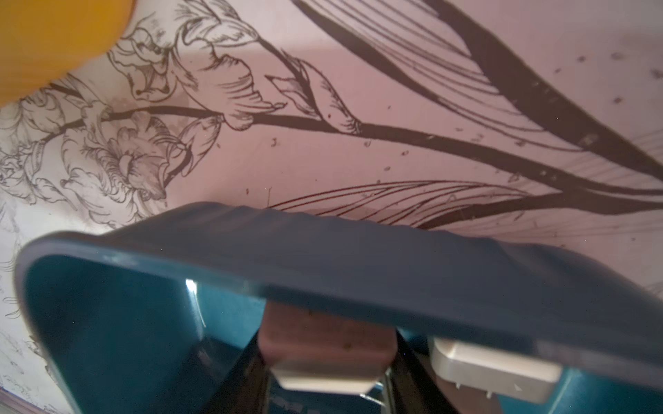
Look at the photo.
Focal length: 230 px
Q: Current distance from fingertips to the pink plug?
A: The fingertips are 3.3 cm from the pink plug.
